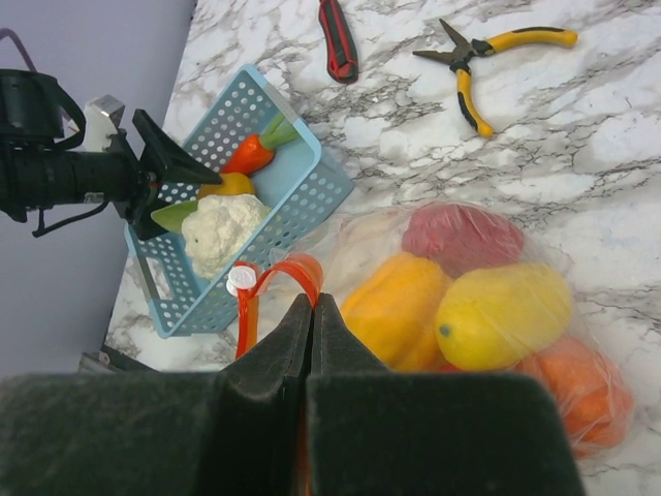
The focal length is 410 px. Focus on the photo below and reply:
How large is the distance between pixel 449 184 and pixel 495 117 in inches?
3.01

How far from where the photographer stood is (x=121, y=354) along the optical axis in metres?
0.669

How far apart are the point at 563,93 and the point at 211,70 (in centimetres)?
56.5

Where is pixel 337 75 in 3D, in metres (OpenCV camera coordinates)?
(0.005, -0.216, 0.501)

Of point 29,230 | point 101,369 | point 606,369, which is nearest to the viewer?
point 606,369

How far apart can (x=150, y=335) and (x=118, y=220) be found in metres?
0.255

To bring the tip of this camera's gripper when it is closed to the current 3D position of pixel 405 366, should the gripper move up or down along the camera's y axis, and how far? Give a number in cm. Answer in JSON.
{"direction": "down", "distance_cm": 5.8}

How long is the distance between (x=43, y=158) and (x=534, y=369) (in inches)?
17.98

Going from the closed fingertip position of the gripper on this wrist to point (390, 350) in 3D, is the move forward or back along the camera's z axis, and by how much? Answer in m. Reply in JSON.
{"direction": "forward", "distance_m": 0.116}

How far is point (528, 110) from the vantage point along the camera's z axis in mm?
374

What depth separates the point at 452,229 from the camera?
0.956ft

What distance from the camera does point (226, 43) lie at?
2.264 feet

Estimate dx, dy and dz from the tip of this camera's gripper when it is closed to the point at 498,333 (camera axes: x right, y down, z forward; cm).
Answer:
(9.8, 2.7, 7.7)

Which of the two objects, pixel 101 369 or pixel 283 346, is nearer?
pixel 283 346

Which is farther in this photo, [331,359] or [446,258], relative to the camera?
[446,258]

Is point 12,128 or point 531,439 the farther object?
point 12,128

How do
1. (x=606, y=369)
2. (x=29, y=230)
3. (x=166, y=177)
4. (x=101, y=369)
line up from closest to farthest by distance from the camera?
(x=606, y=369), (x=166, y=177), (x=29, y=230), (x=101, y=369)

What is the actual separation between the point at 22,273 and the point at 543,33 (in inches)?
30.77

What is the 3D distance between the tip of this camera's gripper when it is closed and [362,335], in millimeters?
129

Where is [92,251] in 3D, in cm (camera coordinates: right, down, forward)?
(-43.4, 0.3, 72.5)

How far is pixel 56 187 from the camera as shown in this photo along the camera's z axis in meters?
0.395

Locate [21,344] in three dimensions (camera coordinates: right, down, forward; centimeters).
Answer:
(-50.8, 15.4, 65.2)

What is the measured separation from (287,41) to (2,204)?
1.391 feet

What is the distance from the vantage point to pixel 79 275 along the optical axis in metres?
0.710

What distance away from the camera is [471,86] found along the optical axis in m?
0.412

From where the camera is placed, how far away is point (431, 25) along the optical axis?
45.7 centimetres

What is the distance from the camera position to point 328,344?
0.318ft
